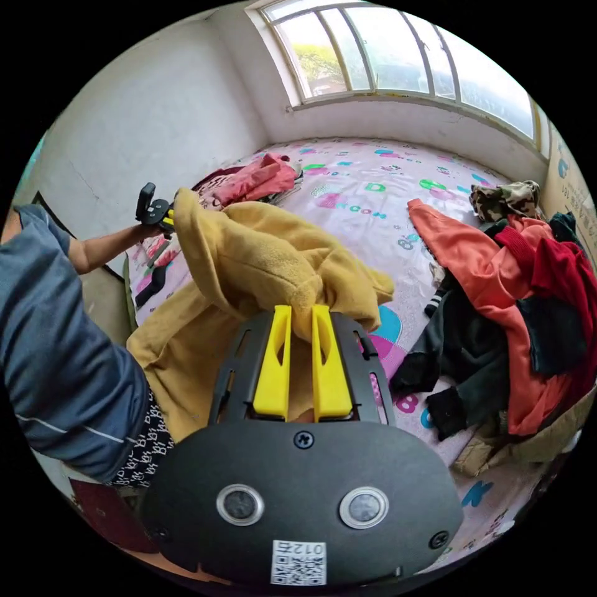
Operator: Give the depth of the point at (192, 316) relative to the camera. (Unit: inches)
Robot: About 19.0 in.
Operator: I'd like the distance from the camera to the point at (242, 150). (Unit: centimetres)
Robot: About 176.3 cm.
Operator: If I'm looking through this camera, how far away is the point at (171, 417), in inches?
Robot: About 13.5 in.
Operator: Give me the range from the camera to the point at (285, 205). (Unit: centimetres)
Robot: About 75.8 cm.
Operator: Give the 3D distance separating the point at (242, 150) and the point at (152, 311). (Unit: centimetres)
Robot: About 239.6 cm.
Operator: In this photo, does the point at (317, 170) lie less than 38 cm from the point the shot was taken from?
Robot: Nope.
